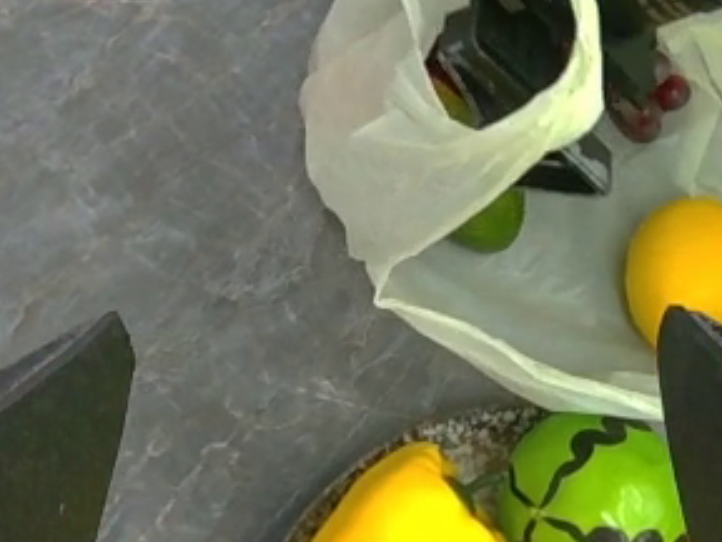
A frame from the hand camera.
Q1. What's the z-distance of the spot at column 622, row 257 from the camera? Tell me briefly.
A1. I'd estimate 53.0 cm.

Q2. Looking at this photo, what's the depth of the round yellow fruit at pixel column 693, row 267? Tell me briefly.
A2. Somewhere near 47.5 cm.

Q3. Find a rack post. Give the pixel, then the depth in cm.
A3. I can't see the rack post here.

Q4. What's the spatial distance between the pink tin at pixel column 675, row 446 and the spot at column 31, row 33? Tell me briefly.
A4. The camera can't see the pink tin from here.

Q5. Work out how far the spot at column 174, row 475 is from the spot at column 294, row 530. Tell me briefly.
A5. Straight line: 6.5 cm.

